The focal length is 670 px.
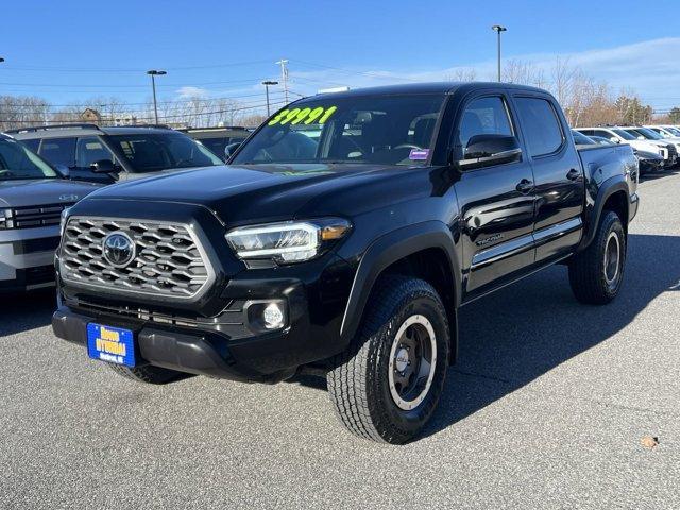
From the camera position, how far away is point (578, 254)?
593 cm

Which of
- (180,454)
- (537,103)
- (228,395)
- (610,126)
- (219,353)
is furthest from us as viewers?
(610,126)

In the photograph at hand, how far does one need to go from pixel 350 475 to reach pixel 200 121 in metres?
65.0

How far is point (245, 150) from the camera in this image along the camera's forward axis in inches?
196

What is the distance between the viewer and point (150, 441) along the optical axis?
3.64 meters

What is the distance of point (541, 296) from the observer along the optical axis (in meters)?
6.56

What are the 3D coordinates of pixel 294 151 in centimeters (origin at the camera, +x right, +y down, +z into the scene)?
(-31, -72, 466)

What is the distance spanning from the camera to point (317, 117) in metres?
4.78

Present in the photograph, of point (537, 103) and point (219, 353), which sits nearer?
point (219, 353)

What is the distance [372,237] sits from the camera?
3254 mm

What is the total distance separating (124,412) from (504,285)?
259 centimetres

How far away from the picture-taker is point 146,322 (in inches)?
128

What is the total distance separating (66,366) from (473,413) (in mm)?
2890

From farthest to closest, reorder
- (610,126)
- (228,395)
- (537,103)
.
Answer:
1. (610,126)
2. (537,103)
3. (228,395)

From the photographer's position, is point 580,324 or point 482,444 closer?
point 482,444

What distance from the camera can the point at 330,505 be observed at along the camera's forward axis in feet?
9.77

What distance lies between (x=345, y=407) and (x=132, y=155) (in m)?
6.17

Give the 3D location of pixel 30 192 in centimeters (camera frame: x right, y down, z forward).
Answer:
(-275, -55, 597)

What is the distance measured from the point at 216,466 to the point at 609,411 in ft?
7.30

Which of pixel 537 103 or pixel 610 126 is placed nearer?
pixel 537 103

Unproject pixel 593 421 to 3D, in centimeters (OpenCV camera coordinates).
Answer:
(141, 92, 374)

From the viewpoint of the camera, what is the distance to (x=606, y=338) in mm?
5211

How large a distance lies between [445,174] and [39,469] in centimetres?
268
